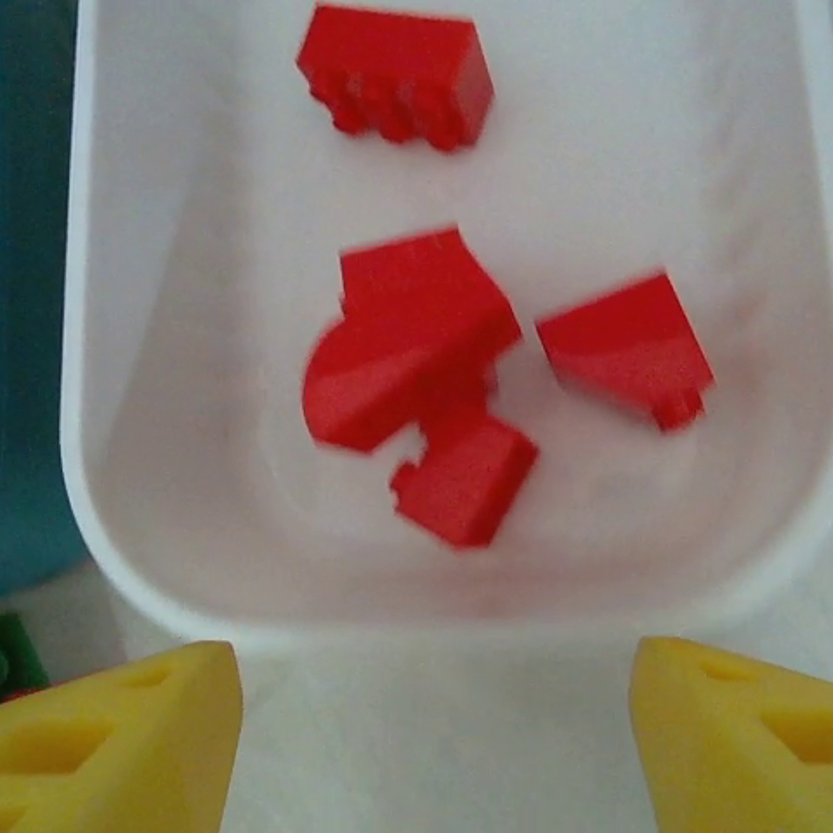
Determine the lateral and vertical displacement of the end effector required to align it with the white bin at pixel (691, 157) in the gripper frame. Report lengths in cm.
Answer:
It's 7.1 centimeters right and 5.5 centimeters up.
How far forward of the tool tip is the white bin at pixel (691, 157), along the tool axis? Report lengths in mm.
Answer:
The white bin at pixel (691, 157): 130 millimeters.
